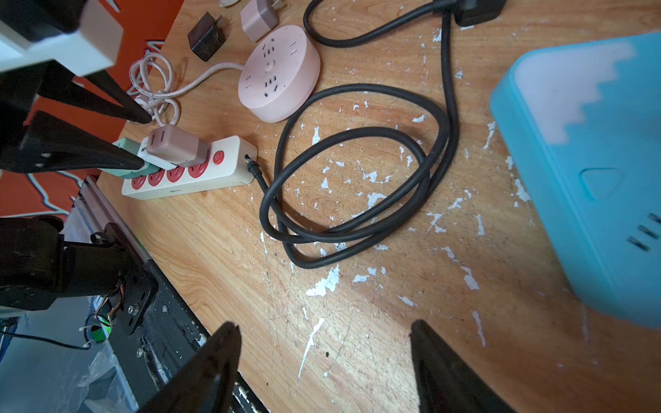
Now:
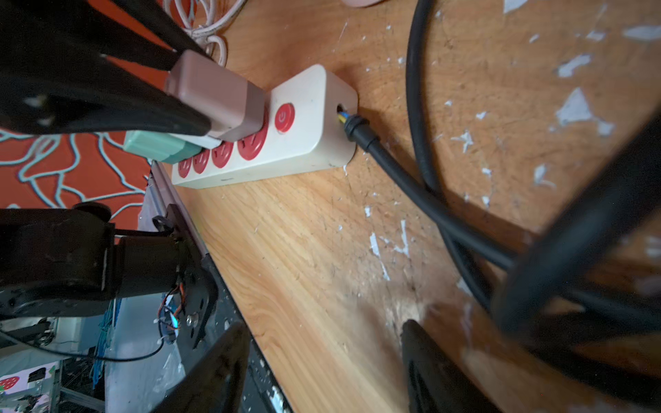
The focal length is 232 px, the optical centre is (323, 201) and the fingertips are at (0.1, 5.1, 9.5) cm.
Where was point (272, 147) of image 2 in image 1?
[210, 171]
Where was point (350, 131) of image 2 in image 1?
[249, 168]
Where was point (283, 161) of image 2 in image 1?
[216, 179]
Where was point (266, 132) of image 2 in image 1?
[208, 163]
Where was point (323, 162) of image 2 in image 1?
[238, 181]
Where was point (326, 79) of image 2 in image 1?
[240, 143]
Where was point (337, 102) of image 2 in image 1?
[245, 153]
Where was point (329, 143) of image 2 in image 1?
[241, 171]
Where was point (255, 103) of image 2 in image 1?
[202, 148]
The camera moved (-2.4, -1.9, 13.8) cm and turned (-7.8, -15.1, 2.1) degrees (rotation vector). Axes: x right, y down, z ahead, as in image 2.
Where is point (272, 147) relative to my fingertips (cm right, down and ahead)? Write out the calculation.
In image 1: (210, 171)
Lens distortion: small, but non-square pixels can throw off triangulation
Estimated depth ≈ 13.5 cm
Right of the camera ≈ -2.9 cm
Down from the camera ≈ -2.9 cm
From the fingertips = (right, down, depth) − fingertips = (-2.9, -2.9, 13.5) − (0.1, 5.1, 9.5) = (-3.0, -8.0, 4.0) cm
If I closed now, would that point be between the fingertips? no
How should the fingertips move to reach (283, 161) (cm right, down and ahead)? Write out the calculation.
In image 1: (216, 179)
Lens distortion: small
Corrected for the turn = (216, 179) rotated by (7.8, 15.1, -2.1) degrees = (281, 152)
Disparity in y = 152 − 161 = -9 px, too small to triangulate
Estimated depth ≈ 13.2 cm
Right of the camera ≈ -2.2 cm
Down from the camera ≈ -2.1 cm
From the fingertips = (right, down, depth) − fingertips = (-2.2, -2.1, 13.2) − (0.1, 5.1, 9.5) = (-2.3, -7.2, 3.7) cm
If I closed now, would that point be between the fingertips? no
